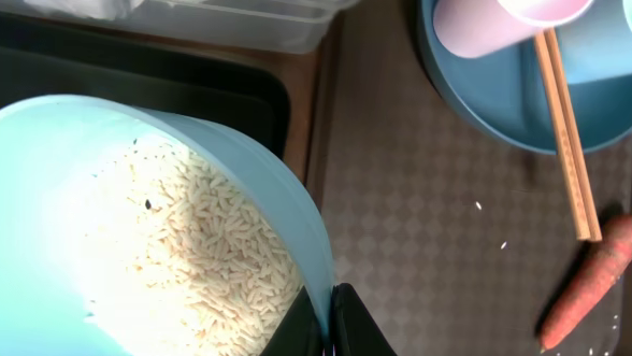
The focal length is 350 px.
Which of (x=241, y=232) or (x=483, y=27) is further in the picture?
(x=483, y=27)

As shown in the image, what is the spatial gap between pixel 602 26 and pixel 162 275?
287 millimetres

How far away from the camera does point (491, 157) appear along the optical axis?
0.279m

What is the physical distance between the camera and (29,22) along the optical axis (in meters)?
0.229

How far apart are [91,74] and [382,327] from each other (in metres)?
0.277

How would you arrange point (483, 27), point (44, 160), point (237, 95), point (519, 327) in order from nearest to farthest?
point (44, 160) → point (483, 27) → point (237, 95) → point (519, 327)

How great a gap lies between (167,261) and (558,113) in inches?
10.09

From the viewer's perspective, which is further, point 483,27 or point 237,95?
point 237,95

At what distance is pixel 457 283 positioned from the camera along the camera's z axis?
272 mm

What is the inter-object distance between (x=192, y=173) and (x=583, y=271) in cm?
30.8

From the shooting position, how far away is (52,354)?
0.124m

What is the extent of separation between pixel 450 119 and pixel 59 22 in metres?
0.291

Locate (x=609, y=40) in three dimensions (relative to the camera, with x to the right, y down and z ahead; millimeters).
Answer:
(186, -87, 214)

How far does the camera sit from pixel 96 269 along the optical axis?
0.447ft

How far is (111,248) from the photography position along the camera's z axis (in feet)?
0.447

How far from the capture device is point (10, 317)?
0.119m

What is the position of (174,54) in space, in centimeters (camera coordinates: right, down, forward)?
(-9.2, -8.1, 23.0)

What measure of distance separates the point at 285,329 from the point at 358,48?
238 mm

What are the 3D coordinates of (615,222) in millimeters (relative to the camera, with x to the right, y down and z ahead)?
(244, 36, 275)

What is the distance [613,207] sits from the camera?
0.962 ft

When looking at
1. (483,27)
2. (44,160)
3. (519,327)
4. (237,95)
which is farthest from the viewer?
(519,327)

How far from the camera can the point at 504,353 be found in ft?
0.908

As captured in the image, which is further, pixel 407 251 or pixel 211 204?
pixel 407 251
